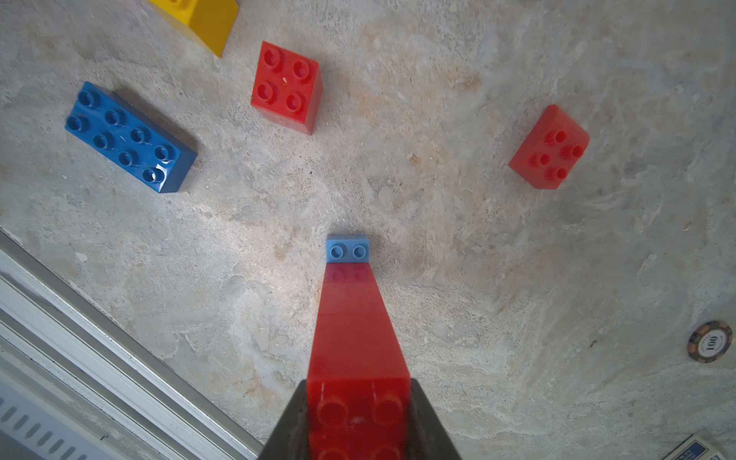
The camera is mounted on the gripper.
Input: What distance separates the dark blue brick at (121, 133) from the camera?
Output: Maybe 15.4cm.
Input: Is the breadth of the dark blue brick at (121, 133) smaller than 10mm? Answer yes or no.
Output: No.
